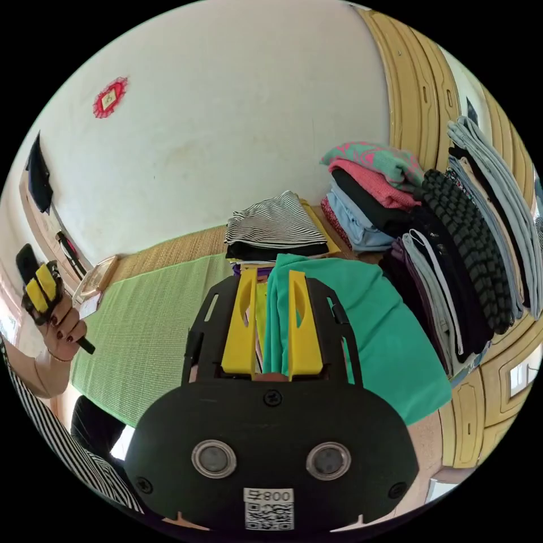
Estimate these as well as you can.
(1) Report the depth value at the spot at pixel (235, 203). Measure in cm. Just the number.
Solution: 93.2
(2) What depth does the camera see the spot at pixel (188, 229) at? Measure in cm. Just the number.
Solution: 100.8
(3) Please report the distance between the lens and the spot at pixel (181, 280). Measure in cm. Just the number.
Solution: 72.7
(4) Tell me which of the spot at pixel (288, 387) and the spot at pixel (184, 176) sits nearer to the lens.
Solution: spot at pixel (288, 387)
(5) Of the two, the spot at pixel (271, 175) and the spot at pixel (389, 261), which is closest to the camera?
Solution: spot at pixel (389, 261)
